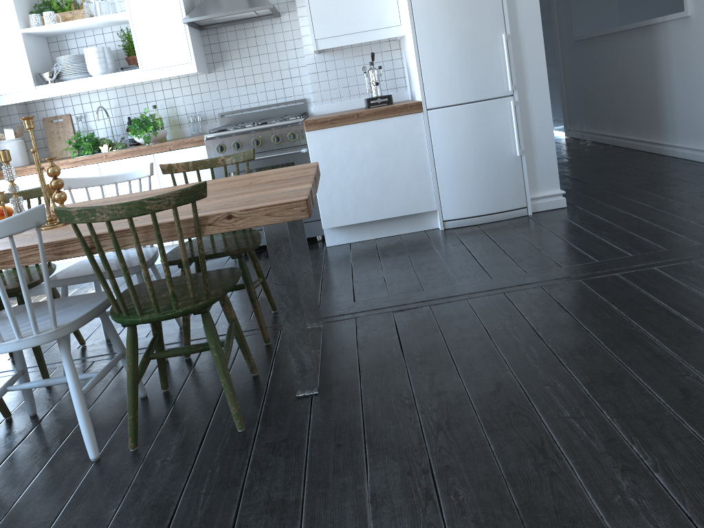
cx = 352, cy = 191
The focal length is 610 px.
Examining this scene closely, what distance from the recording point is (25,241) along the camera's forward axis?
1.97 m

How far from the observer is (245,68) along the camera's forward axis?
15.5ft

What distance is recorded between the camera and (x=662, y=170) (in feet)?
15.6

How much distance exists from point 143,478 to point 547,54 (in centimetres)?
757

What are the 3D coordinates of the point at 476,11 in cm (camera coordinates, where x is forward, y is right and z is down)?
(385, 79, -115)

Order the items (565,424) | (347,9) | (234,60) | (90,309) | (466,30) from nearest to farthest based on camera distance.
1. (565,424)
2. (90,309)
3. (466,30)
4. (347,9)
5. (234,60)

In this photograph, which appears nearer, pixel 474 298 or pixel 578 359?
pixel 578 359

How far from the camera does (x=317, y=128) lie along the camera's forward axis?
397 centimetres

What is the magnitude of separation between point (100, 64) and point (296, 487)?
361 cm

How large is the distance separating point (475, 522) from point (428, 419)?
18.4 inches

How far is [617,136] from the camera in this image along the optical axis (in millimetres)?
6234

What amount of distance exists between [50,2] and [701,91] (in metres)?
4.99

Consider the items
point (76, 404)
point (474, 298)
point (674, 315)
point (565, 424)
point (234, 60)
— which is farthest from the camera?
point (234, 60)

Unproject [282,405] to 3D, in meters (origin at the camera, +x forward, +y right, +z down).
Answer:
(2.09, -0.24, 0.74)

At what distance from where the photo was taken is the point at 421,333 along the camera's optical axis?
2.49 m

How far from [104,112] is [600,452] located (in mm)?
4298

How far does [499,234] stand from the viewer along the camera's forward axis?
374 centimetres

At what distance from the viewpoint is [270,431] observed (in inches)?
76.5

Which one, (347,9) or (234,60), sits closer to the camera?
(347,9)

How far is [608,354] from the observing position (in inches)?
81.3

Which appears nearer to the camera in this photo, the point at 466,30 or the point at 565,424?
the point at 565,424

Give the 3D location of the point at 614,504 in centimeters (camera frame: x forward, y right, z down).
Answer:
(138, 60, 71)

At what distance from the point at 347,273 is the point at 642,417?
198 cm
